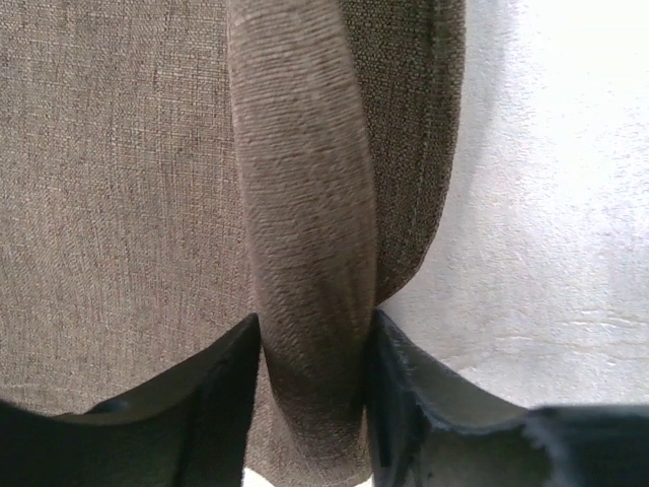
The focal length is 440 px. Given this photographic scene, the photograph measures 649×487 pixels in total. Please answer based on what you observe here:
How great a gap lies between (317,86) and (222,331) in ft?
0.312

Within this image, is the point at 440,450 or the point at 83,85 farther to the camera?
the point at 83,85

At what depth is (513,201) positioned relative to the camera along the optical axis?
0.132 meters

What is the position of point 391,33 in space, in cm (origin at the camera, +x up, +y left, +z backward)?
(5.6, -1.8, -11.6)

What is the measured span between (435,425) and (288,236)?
0.189 feet

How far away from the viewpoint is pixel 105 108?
0.468ft

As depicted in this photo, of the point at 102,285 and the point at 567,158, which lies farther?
the point at 102,285

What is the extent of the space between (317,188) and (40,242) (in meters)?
0.116

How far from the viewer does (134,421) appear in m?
0.063

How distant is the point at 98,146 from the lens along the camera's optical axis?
147 millimetres

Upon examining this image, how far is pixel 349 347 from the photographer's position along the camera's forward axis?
0.119m

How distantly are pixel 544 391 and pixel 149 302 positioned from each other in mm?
142

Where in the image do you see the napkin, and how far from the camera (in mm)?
(308, 222), 108 mm

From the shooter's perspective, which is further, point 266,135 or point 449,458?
point 266,135

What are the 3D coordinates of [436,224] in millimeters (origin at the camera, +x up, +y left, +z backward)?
(6, -35, -135)

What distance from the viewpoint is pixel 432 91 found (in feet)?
0.387

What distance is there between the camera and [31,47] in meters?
0.142

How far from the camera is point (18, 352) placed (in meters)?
0.179
